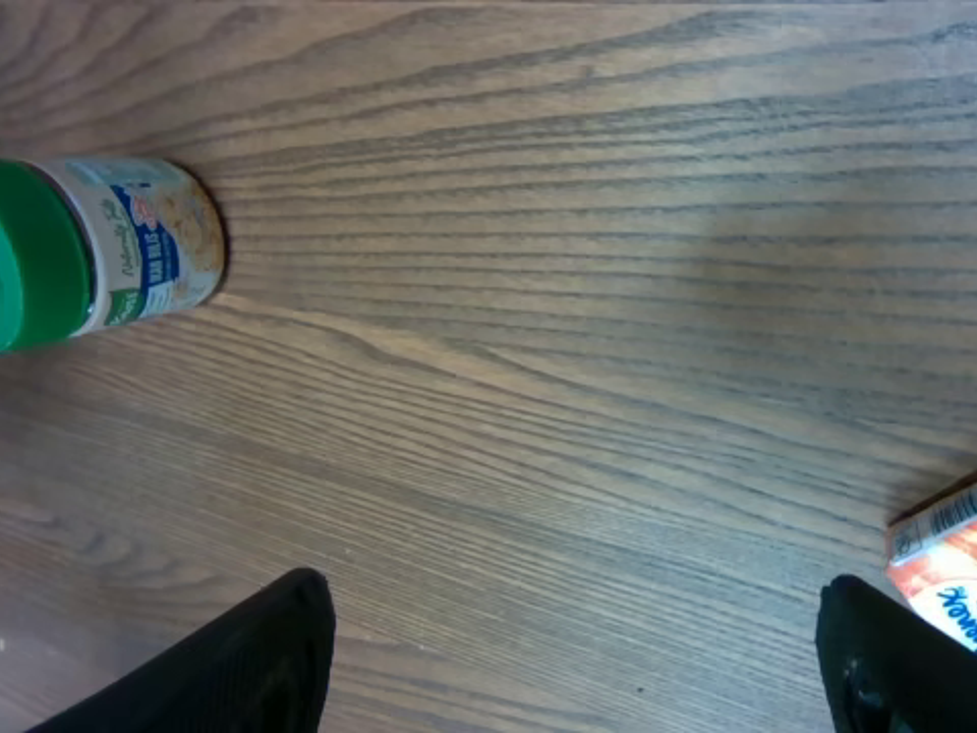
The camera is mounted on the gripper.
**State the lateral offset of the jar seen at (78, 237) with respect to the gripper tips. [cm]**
17.3 to the left

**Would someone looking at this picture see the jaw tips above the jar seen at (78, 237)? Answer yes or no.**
No.

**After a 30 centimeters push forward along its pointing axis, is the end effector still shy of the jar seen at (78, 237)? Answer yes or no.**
No.

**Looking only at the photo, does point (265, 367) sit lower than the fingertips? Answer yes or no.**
No.

